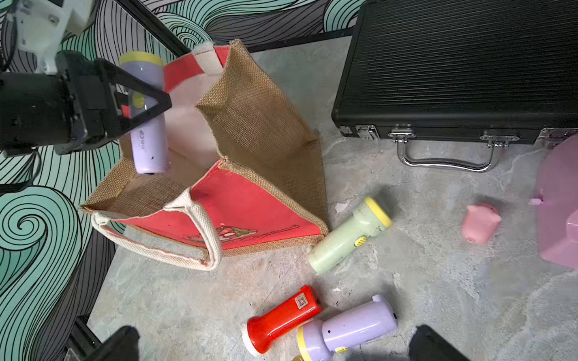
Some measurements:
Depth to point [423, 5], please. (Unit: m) About 0.416 m.
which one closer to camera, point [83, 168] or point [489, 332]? Point [489, 332].
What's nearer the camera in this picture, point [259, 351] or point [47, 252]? Point [259, 351].
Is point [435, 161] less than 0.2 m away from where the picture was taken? No.
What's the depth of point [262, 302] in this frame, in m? About 0.435 m.
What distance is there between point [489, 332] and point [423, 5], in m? About 0.403 m.
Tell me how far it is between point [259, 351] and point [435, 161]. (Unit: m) About 0.345 m.
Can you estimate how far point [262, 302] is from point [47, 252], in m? About 0.530 m.
